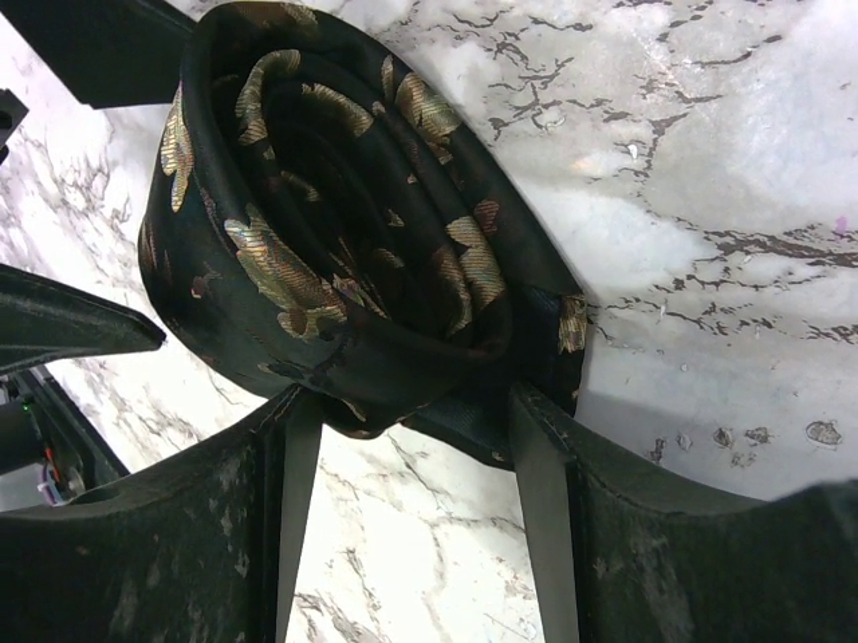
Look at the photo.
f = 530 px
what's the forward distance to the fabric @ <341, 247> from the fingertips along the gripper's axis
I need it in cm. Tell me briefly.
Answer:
The fabric @ <341, 247>: 1.7 centimeters.
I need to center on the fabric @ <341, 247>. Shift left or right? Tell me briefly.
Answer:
Easy: left.
